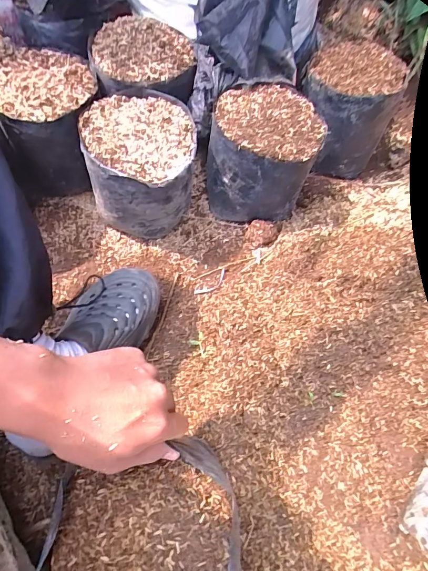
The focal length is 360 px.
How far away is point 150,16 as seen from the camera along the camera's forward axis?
0.604m

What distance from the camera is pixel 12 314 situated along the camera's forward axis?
337 millimetres

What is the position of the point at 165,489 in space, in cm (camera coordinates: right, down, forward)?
(-4.3, 17.8, 31.1)

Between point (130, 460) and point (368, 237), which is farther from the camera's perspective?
point (368, 237)

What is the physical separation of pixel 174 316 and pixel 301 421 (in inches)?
9.26

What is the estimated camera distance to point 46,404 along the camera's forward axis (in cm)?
24.0

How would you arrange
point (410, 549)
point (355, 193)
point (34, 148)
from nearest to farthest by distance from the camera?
1. point (410, 549)
2. point (34, 148)
3. point (355, 193)

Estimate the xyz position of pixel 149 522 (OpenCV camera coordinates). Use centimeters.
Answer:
(-5.5, 20.0, 29.9)

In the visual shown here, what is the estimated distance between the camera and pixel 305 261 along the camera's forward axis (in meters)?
0.548

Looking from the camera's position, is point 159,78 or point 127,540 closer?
point 127,540

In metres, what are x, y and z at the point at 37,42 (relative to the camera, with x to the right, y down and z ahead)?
(-0.315, -0.432, 0.633)

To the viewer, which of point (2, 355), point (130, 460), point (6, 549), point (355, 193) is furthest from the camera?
point (355, 193)

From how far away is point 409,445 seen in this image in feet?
1.609

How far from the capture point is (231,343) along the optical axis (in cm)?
47.5

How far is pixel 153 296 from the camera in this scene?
0.501 m

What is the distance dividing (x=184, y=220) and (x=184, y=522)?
0.448m

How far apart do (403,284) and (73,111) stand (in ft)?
1.732

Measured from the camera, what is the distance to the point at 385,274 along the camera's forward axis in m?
0.511

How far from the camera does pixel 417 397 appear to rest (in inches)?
18.86

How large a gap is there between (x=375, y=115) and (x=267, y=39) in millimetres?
210

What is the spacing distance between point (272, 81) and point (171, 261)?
1.080ft

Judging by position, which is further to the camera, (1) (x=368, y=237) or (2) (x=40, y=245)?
(1) (x=368, y=237)

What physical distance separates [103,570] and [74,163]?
50.5 cm
